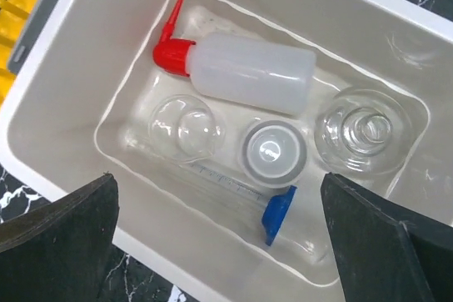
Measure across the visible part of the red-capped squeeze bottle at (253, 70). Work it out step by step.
True size ≈ 14.6 cm
Edges: (164, 27), (307, 97)
Size in the image = sqrt((307 - 164)^2 + (97 - 27)^2) = 159 px
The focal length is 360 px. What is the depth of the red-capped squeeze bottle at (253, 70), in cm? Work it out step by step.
Depth = focal length * true size / size in the image = 360 * 14.6 / 159 = 33.1 cm
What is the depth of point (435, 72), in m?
0.238
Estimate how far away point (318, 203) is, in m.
0.349
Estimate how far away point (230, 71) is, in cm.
31.6
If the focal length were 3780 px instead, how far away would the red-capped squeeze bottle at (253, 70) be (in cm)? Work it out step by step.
Depth = focal length * true size / size in the image = 3780 * 14.6 / 159 = 347.1 cm
